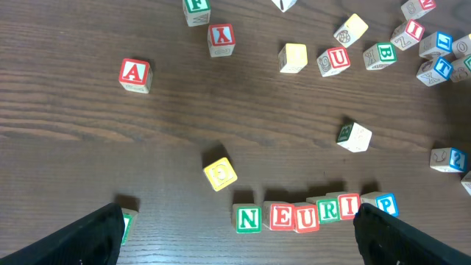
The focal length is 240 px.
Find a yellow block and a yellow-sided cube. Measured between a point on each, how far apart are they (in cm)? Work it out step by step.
Yellow block: at (355, 24), depth ≈ 34.7 cm
Yellow-sided cube: at (219, 172), depth ≈ 27.8 cm
Gap across the image ≈ 28.2 cm
Depth gap = 34.7 - 27.8 = 6.9 cm
Straight-line distance = √(gap across the image² + depth gap²) = √(28.2² + 6.9²) = 29.0 cm
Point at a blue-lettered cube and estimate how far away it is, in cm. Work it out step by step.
Position in the image: (449, 158)
Edges: (448, 148), (448, 171)
Span in the image = 171 - 148 = 23 px
Real span ≈ 3.5 cm
Distance from the camera = focal length × real span / span in the image = 240 × 3.5 / 23 = 36.5 cm
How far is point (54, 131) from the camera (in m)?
0.278
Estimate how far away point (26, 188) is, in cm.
26.4
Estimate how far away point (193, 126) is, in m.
0.310
